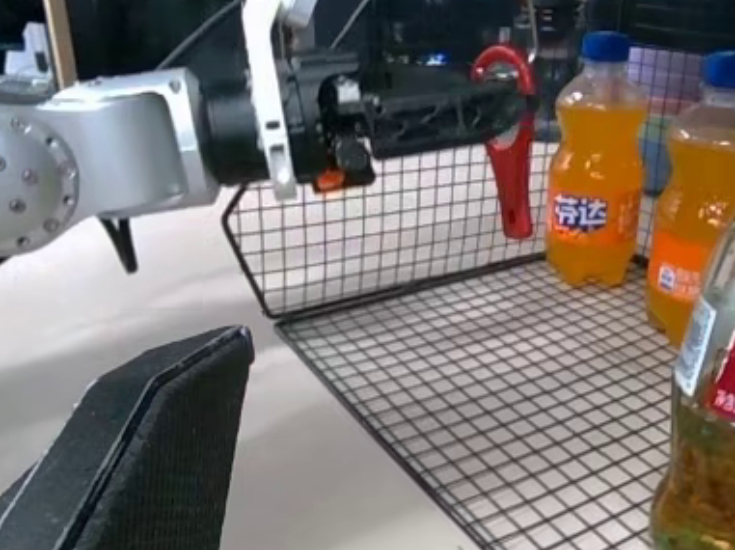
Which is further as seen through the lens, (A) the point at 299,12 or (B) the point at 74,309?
(B) the point at 74,309

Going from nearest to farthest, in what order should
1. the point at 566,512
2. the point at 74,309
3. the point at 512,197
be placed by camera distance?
1. the point at 566,512
2. the point at 512,197
3. the point at 74,309

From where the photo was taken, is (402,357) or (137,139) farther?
(402,357)

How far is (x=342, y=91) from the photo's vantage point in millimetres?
320

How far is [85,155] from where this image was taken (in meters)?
0.315

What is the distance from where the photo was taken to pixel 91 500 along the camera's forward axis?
6.6 cm

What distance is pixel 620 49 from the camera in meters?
0.438

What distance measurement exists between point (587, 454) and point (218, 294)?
0.254m

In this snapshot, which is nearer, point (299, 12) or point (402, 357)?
point (299, 12)

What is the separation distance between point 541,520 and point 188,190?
0.658ft

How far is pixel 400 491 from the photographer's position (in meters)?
0.316

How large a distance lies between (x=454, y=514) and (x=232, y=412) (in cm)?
22.7

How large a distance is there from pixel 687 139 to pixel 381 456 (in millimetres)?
217

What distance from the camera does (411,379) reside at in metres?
0.392

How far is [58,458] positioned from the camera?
0.072 meters

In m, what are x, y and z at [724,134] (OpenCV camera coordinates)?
(0.176, -0.069, 0.361)

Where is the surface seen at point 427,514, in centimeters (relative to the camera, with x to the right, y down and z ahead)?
(2.4, 9.5, 30.3)

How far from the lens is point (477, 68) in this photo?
1.116 feet

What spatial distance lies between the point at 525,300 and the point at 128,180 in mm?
254

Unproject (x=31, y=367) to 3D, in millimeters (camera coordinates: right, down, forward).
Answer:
(-172, 48, 411)

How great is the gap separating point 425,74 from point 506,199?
79mm

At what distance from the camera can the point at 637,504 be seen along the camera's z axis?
30.3 centimetres

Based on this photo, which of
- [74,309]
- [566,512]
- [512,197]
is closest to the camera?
[566,512]
